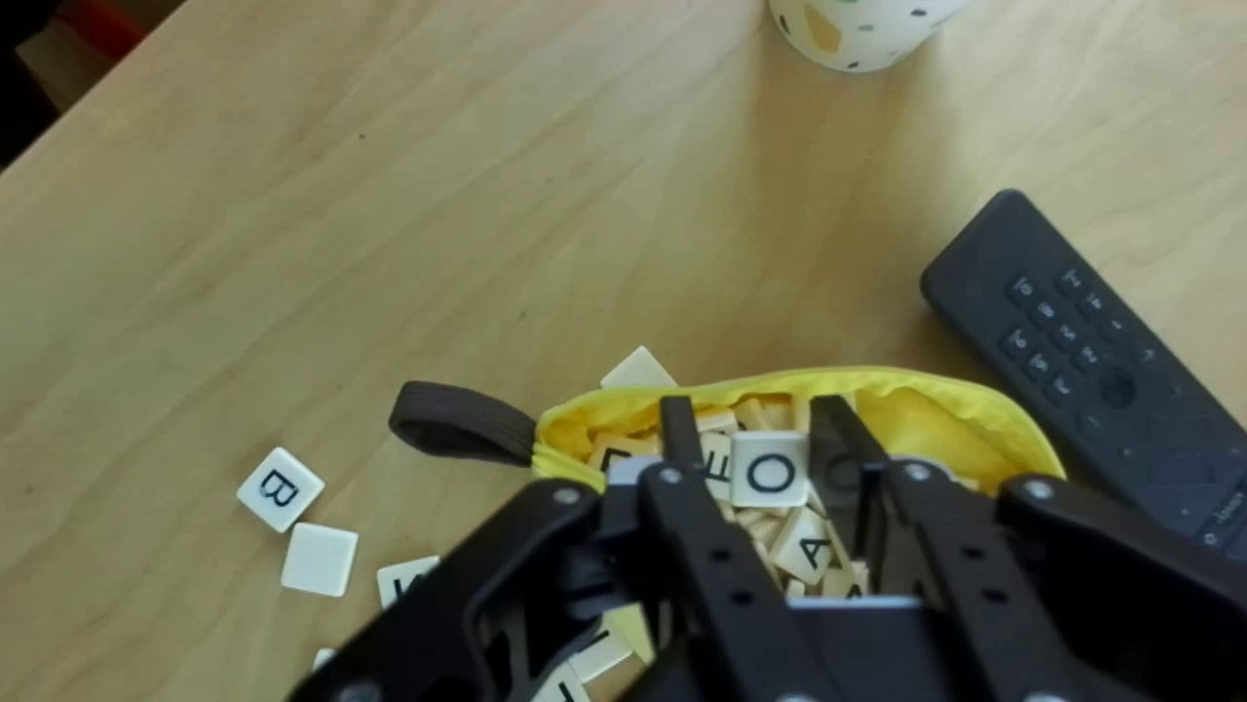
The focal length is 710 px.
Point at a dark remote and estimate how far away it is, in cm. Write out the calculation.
Position in the image: (1081, 362)
Opposite edges: (1057, 439), (1160, 341)
Apparent size = √((1160 − 1057)² + (439 − 341)²) = 142 px
Physical size ≈ 4.5 cm
Depth = focal length × physical size ÷ apparent size = 710 × 4.5 ÷ 142 = 22.5 cm
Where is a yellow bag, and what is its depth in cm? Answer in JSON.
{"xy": [960, 409], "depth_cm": 20.9}
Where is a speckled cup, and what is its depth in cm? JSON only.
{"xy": [862, 30], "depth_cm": 21.0}
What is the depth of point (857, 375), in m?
0.20
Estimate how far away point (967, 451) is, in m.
0.22
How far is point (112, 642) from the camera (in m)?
0.21
